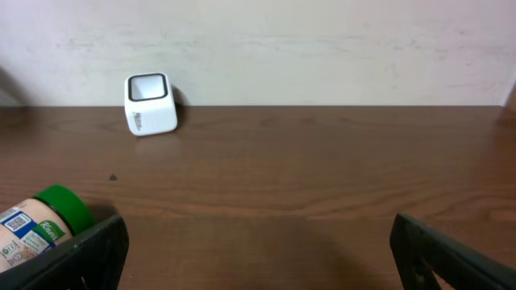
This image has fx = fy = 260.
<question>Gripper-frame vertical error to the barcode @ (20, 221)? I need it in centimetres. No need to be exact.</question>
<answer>You'd move 8cm down.</answer>
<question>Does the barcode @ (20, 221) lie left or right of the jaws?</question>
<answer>Left.</answer>
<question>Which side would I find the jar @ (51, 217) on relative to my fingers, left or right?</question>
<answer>Easy: left.</answer>
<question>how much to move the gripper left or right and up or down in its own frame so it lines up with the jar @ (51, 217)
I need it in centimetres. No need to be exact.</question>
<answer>The gripper should go 19cm left and 9cm down.</answer>
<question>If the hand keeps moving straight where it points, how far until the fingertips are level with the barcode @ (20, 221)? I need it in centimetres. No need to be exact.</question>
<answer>10cm forward.</answer>
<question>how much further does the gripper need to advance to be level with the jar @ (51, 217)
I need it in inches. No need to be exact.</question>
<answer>About 5in along the axis.</answer>
